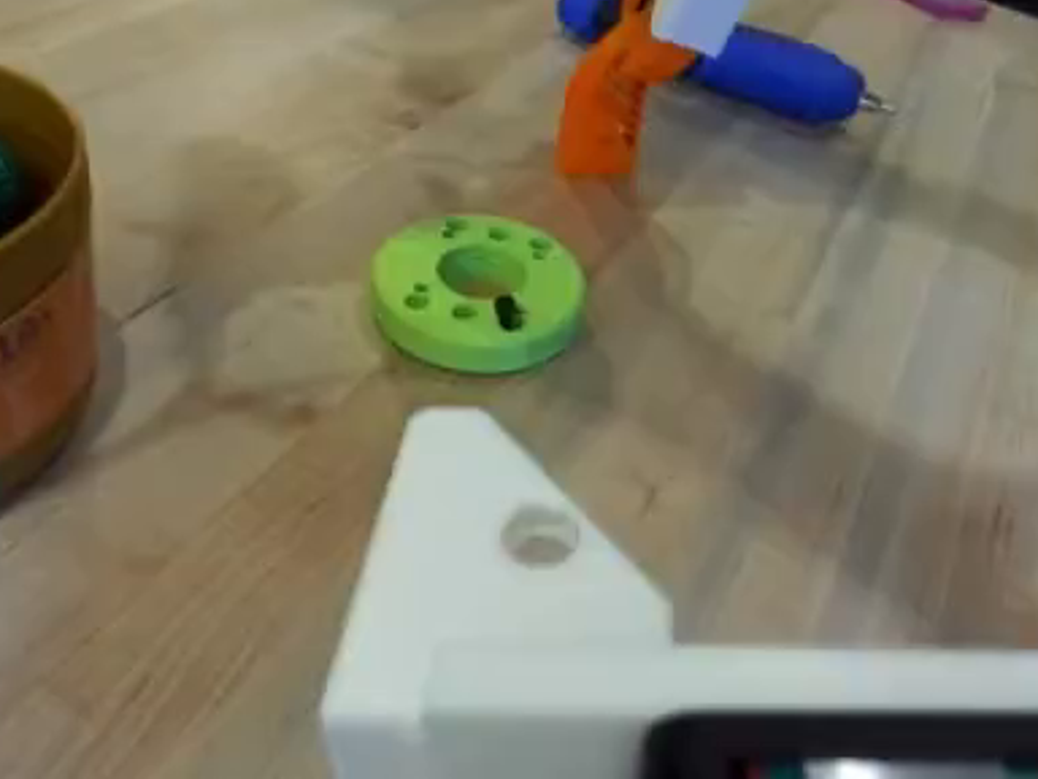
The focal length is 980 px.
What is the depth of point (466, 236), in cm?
43.6
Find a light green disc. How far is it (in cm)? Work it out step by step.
Location: (460, 263)
Endpoints: (371, 293), (585, 293)
Apparent size = 585 - 371 = 214 px
Actual size: about 8.7 cm
Depth = focal length * actual size / apparent size = 980 * 8.7 / 214 = 39.8 cm
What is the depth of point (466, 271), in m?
0.43
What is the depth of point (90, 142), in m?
0.47
